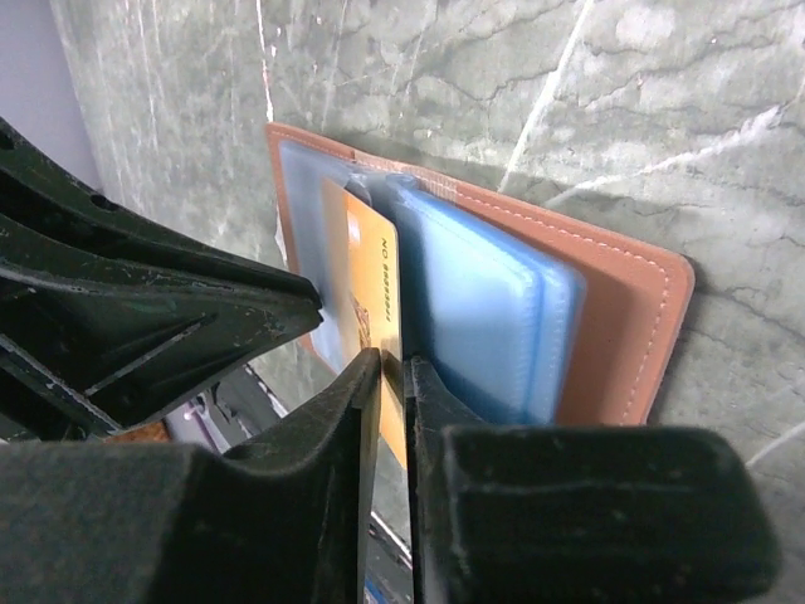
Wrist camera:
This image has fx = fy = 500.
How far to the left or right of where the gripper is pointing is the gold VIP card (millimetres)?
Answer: 11 left
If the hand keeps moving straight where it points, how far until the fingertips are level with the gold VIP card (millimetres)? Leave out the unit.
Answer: 18
